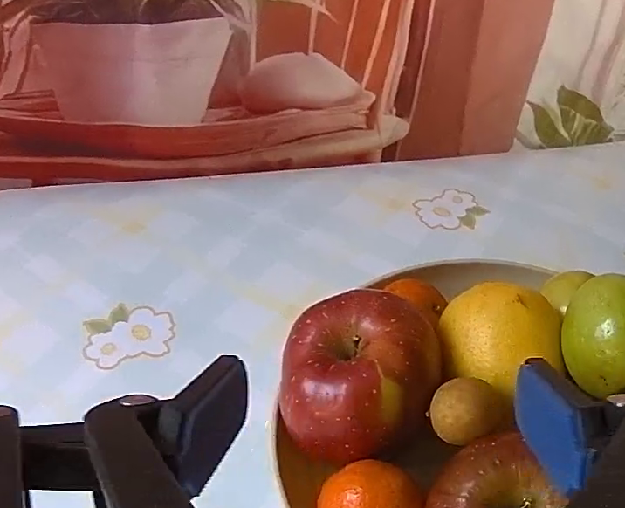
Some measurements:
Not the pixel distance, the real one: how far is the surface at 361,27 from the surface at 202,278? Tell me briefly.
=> The distance separating the surface at 361,27 and the surface at 202,278 is roughly 23.1 cm.
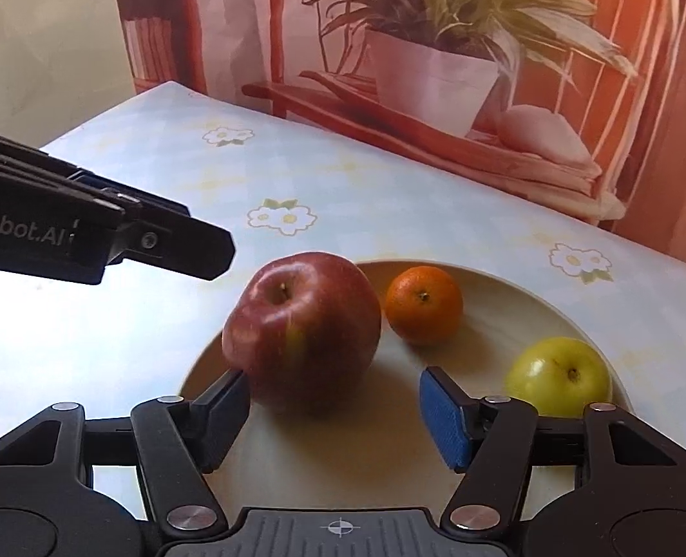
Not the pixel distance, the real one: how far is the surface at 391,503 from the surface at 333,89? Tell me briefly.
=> The distance separating the surface at 391,503 and the surface at 333,89 is roughly 45.2 cm.
